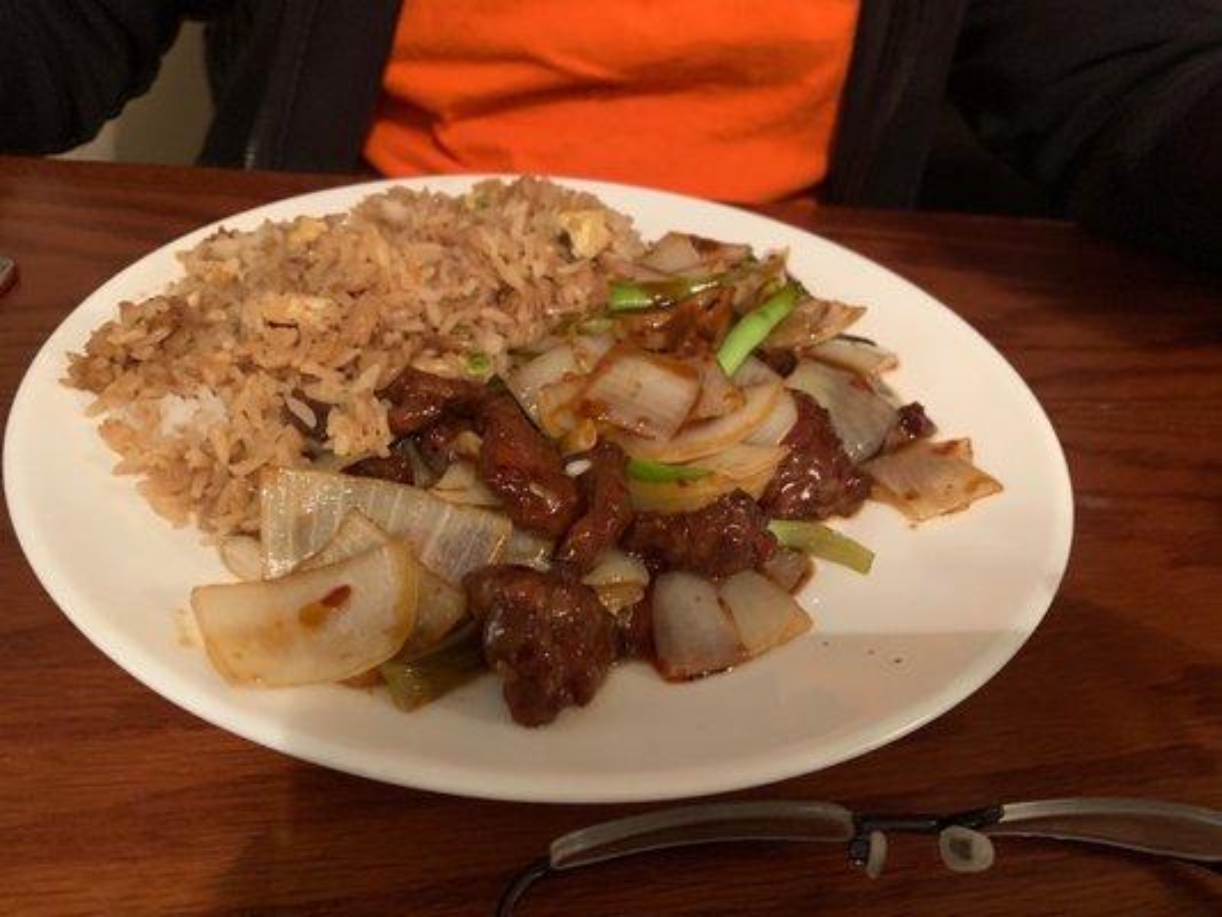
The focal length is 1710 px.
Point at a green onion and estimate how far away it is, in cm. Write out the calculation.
Position in the image: (656, 292)
Endpoints: (608, 301), (725, 278)
Size in pixels = √((725 − 608)² + (301 − 278)²) = 119 px
Physical size ≈ 3.4 cm
Distance = focal length × physical size ÷ size in pixels = 1710 × 3.4 ÷ 119 = 48.9 cm
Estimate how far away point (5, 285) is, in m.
0.507
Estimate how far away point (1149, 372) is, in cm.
53.2
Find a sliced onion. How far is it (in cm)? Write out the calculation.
Position in the image: (386, 507)
Endpoints: (260, 507), (507, 537)
Size in pixels = √((507 − 260)² + (537 − 507)²) = 249 px
Physical size ≈ 6.0 cm
Distance = focal length × physical size ÷ size in pixels = 1710 × 6.0 ÷ 249 = 41.2 cm
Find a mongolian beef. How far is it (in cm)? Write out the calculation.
Position in the image: (526, 459)
Endpoints: (147, 480), (966, 445)
Size in pixels = √((966 − 147)² + (480 − 445)²) = 820 px
Physical size ≈ 21.0 cm
Distance = focal length × physical size ÷ size in pixels = 1710 × 21.0 ÷ 820 = 43.8 cm
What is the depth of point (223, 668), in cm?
37.1
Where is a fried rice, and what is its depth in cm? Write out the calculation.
Position in the image: (331, 331)
Endpoints: (102, 432), (615, 212)
Size in pixels = √((615 − 102)² + (432 − 212)²) = 558 px
Physical size ≈ 15.2 cm
Distance = focal length × physical size ÷ size in pixels = 1710 × 15.2 ÷ 558 = 46.6 cm
